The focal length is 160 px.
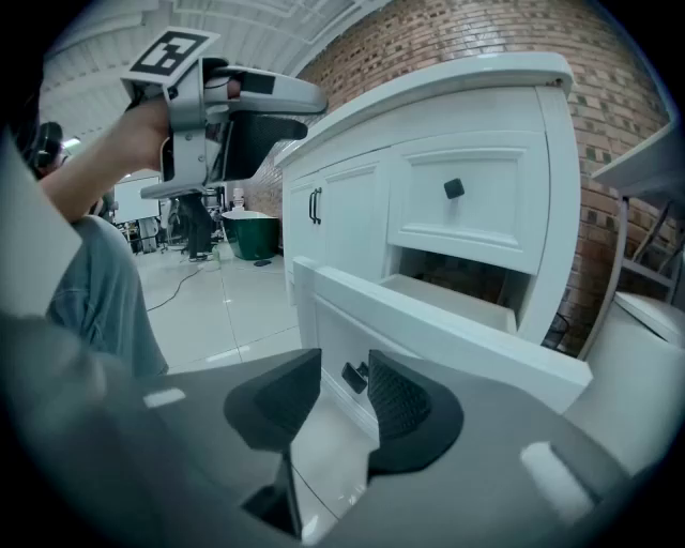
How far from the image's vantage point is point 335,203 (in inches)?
18.66

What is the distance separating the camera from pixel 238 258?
189.4 cm

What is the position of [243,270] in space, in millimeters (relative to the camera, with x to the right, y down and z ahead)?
(-1002, -11, 1470)

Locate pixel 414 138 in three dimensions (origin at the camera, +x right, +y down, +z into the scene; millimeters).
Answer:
(142, -266, 254)

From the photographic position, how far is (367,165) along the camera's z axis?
35.2 cm

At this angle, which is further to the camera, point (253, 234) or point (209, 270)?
point (253, 234)

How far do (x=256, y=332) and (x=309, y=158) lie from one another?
2.523 feet

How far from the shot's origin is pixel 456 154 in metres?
0.206

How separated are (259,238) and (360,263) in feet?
5.829

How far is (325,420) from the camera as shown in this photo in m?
0.346

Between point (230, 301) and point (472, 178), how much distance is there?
1.222m

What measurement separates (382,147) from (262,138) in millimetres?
284

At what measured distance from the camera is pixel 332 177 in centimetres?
45.9

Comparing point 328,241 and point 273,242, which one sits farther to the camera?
point 273,242

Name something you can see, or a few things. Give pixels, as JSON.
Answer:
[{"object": "knob", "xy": [353, 375]}]

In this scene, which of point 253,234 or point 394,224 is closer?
point 394,224

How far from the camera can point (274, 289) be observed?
3.607ft

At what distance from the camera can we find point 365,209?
0.390 meters
